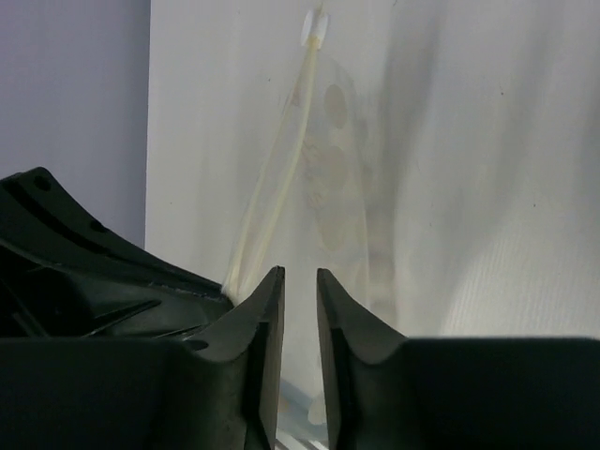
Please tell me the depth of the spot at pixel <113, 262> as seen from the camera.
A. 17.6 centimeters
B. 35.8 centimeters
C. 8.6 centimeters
A
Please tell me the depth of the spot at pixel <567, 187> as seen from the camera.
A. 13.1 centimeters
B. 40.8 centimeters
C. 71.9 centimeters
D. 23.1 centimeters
D
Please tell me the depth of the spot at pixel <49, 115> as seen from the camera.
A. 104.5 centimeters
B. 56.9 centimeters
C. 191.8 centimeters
B
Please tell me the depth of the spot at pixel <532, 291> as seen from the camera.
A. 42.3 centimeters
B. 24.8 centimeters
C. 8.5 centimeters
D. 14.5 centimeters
B
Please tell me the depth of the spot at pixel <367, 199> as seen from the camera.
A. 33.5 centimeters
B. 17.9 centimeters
A
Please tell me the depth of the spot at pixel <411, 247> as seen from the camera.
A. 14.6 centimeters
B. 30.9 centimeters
B
